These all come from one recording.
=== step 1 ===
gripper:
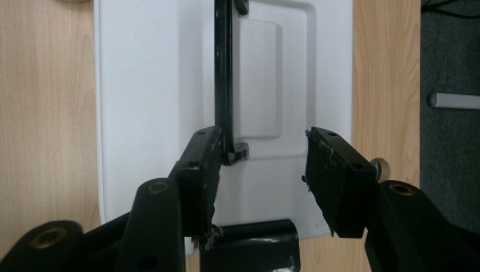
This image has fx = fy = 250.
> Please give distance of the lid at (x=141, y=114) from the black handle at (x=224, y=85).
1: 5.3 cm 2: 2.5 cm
1
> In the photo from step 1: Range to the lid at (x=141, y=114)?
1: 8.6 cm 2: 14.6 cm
2
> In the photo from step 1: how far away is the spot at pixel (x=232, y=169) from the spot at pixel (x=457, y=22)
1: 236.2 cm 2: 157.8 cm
2
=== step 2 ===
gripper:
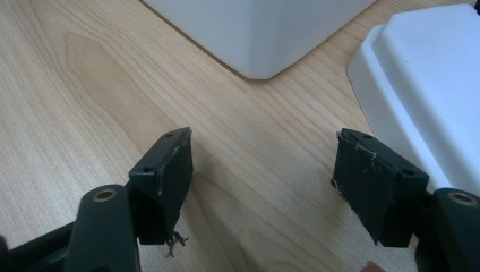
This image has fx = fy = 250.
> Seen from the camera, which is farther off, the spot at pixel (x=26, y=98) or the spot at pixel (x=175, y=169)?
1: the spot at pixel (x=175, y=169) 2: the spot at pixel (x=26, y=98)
2
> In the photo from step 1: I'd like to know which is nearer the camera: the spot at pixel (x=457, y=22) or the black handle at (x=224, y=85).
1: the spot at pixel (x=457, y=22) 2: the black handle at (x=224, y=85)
2
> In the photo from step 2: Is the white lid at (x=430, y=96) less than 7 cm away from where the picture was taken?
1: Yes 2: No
2
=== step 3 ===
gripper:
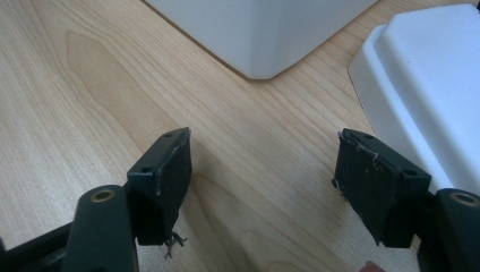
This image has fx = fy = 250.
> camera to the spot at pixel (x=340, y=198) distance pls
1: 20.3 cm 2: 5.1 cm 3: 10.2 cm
3
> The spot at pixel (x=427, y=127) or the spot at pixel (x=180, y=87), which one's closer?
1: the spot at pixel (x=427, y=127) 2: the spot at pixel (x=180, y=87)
1
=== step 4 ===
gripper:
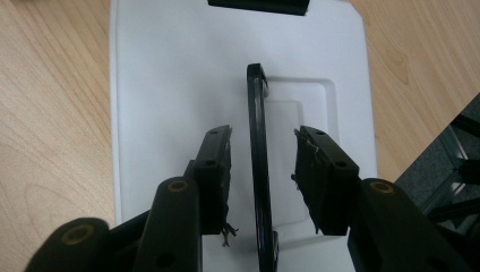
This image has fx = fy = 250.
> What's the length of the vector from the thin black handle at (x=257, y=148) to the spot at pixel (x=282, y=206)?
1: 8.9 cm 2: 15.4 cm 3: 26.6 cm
1
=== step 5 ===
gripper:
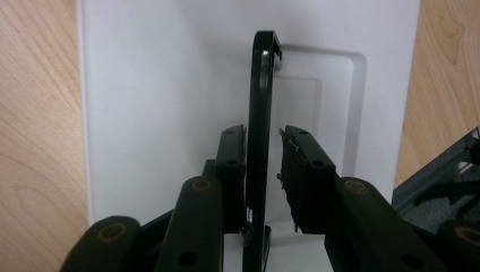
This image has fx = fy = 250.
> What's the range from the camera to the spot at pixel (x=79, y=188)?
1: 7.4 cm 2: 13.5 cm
2
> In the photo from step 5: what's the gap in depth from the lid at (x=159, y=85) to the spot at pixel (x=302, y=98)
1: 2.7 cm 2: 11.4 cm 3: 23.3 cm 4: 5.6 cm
1
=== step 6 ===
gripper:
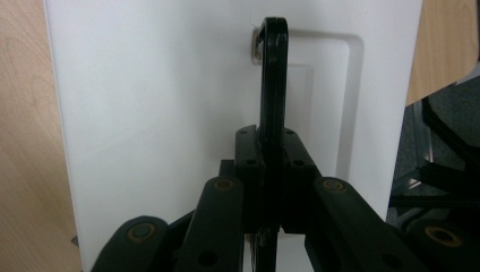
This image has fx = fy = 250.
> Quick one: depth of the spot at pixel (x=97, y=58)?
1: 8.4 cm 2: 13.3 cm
2
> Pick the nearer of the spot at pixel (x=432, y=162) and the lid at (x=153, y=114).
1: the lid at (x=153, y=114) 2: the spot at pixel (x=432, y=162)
1
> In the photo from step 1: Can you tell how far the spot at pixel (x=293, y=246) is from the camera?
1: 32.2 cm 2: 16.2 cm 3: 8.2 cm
2
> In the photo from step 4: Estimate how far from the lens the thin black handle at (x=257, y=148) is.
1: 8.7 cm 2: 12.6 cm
1
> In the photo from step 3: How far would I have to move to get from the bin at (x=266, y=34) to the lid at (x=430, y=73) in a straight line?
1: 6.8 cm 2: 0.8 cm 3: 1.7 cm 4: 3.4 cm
1
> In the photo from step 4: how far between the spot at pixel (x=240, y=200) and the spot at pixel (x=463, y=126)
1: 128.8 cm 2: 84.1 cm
1
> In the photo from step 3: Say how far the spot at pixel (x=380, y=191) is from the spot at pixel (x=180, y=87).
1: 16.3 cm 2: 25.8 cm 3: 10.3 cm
3
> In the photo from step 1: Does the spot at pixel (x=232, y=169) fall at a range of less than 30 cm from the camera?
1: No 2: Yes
2
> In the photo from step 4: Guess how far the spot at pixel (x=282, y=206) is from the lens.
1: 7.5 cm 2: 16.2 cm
2
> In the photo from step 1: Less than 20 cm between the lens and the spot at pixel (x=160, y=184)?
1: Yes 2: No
1
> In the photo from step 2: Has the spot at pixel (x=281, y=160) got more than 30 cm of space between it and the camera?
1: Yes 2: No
2
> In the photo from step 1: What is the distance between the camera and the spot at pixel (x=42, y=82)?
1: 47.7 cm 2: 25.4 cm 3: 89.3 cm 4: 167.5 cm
2
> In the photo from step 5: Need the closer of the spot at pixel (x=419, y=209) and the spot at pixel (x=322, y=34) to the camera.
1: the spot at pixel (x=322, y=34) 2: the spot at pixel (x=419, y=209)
1
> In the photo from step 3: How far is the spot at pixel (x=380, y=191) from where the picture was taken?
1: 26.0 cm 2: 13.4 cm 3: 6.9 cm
3
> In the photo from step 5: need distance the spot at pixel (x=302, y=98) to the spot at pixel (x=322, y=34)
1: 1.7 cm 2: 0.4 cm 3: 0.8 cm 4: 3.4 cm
4
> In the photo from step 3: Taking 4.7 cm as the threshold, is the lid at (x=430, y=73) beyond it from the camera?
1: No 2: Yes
2
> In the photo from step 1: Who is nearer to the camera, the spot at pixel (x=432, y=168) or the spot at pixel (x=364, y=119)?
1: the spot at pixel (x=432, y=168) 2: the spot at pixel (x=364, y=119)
2
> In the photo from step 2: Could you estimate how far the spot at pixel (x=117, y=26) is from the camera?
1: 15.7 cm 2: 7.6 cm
1
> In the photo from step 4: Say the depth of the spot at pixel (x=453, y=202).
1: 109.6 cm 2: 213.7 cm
1
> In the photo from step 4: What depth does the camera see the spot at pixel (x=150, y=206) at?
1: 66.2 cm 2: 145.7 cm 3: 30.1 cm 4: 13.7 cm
4
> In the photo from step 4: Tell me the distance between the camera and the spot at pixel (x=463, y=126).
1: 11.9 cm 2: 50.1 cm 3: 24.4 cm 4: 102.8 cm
4
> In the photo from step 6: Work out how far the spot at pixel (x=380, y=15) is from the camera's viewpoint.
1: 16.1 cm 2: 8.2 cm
1
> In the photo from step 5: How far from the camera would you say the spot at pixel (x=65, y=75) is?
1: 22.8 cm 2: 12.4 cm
2
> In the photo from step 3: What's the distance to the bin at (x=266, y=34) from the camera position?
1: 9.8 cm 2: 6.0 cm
1
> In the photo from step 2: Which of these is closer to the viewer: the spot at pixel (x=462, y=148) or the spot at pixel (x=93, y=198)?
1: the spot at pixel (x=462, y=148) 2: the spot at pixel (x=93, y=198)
2
